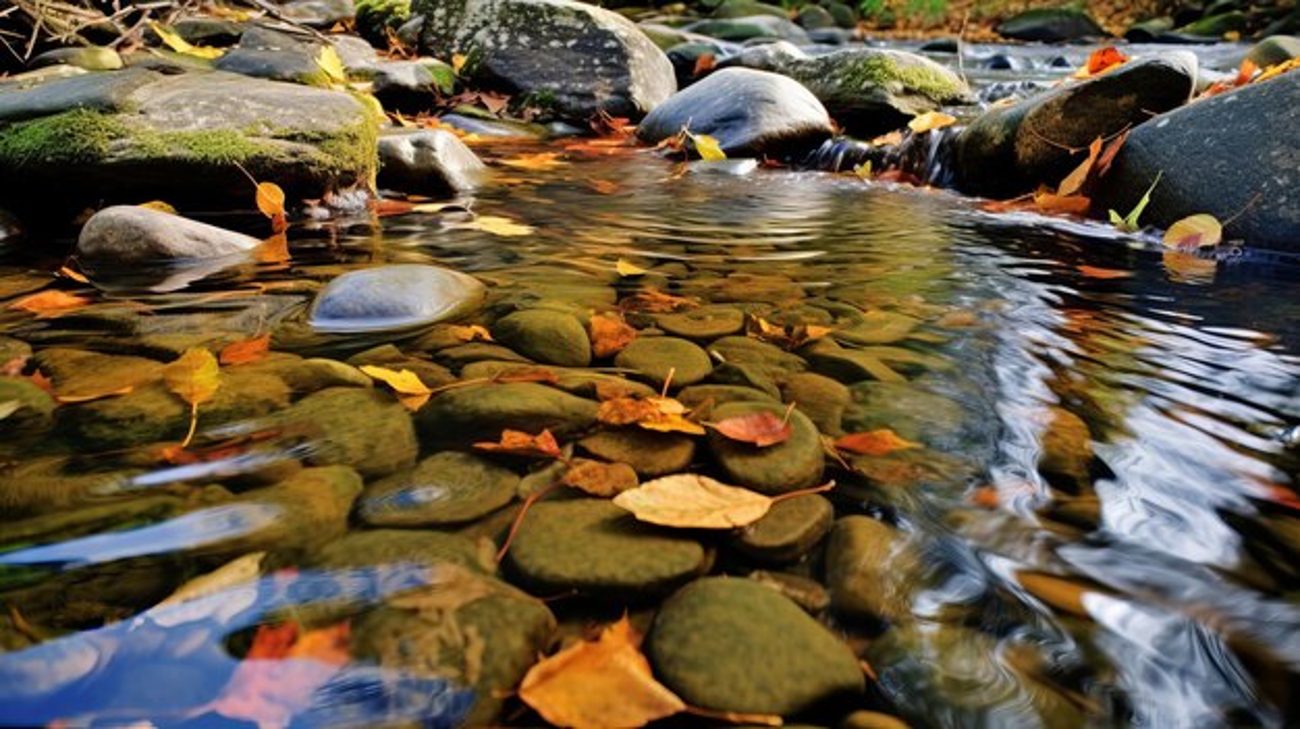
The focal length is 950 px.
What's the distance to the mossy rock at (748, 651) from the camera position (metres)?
0.498 metres

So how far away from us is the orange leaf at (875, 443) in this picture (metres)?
0.728 metres

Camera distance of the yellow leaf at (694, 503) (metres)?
0.617 metres

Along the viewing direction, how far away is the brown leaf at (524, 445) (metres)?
0.690 metres

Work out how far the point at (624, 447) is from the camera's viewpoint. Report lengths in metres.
0.699 metres

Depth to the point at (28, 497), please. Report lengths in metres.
0.604 metres

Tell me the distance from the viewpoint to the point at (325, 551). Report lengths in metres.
0.568 metres

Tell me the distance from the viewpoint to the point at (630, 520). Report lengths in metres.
0.599 metres

